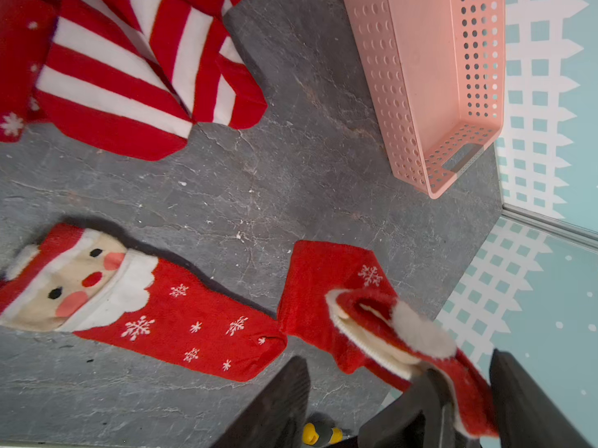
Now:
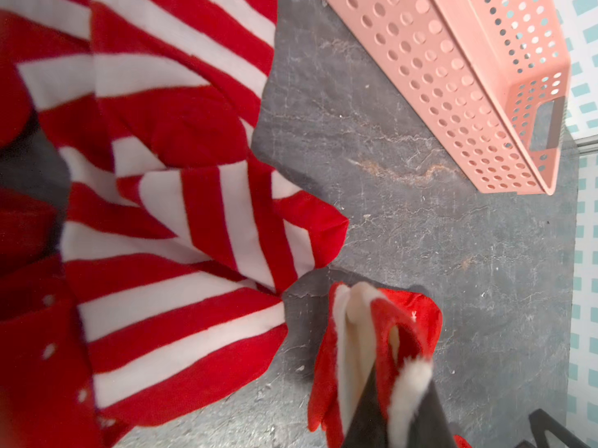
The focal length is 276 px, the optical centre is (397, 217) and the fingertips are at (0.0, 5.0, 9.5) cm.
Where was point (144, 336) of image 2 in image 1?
[87, 68]
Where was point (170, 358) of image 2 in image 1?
[96, 96]
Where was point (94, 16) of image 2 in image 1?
out of view
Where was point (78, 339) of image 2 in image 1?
[48, 35]
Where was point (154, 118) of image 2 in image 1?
out of view
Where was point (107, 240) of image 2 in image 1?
out of view
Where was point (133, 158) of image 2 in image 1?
out of view
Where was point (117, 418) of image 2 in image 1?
[42, 106]
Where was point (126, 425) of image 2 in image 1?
[44, 116]
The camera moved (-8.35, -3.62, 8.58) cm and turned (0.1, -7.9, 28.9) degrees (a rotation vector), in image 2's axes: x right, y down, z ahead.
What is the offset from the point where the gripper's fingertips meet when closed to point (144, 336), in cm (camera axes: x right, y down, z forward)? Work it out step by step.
Same point in image 1: (87, 68)
Lens distortion: small, but non-square pixels can throw off triangulation
Depth: about 11.9 cm
Right of the camera: about -10.9 cm
Down from the camera: about 4.8 cm
Offset = (right, down, depth) - fingertips = (-10.9, 4.8, 11.9) - (0.0, 5.0, 9.5) = (-10.9, -0.2, 2.4) cm
Would closing now pinch that exact spot? no
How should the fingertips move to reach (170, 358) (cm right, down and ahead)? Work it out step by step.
Same point in image 1: (96, 96)
Lens distortion: small, but non-square pixels can throw off triangulation
Depth: about 12.8 cm
Right of the camera: about -10.5 cm
Down from the camera: about 6.1 cm
Offset = (right, down, depth) - fingertips = (-10.5, 6.1, 12.8) - (0.0, 5.0, 9.5) = (-10.5, 1.1, 3.3) cm
Would closing now pinch that exact spot? no
